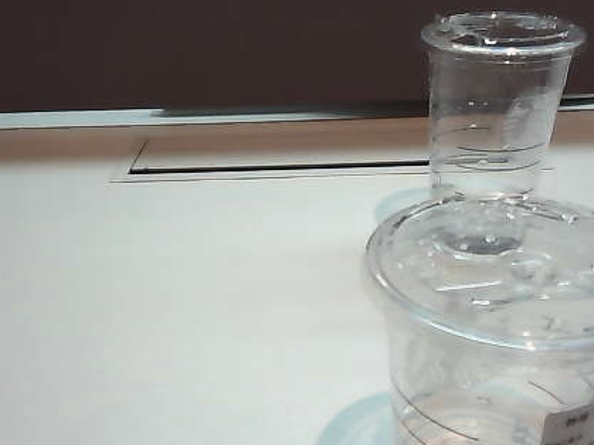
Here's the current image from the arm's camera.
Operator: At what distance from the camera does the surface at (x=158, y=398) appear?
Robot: 33.3 centimetres.
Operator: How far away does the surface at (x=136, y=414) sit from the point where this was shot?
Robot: 32.3 centimetres.
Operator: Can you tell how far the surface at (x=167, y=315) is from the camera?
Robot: 40.1 centimetres.
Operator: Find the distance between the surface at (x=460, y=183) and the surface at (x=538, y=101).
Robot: 7.1 centimetres.
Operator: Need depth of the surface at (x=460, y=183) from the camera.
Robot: 42.2 centimetres.
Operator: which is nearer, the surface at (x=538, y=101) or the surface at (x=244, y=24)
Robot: The surface at (x=538, y=101).
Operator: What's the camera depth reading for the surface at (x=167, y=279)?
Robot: 43.7 centimetres.
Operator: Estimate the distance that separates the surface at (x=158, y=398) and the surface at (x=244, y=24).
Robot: 44.5 centimetres.
